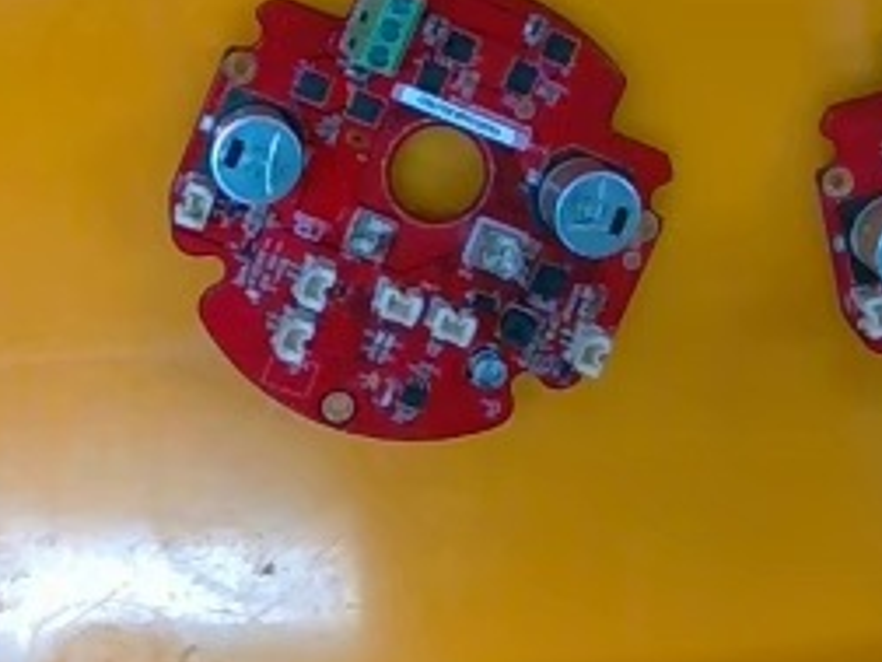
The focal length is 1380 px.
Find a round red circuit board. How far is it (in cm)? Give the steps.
Pixel: (288, 162)
Endpoints: (197, 119), (632, 293)
Size in pixels = sqrt((632 - 197)^2 + (293 - 119)^2) = 469 px
Physical size: about 9.1 cm
Distance from the camera = focal length * physical size / size in pixels = 1380 * 9.1 / 469 = 26.8 cm
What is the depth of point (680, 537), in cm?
30.2
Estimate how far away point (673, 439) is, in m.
0.293
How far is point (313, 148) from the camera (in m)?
0.259
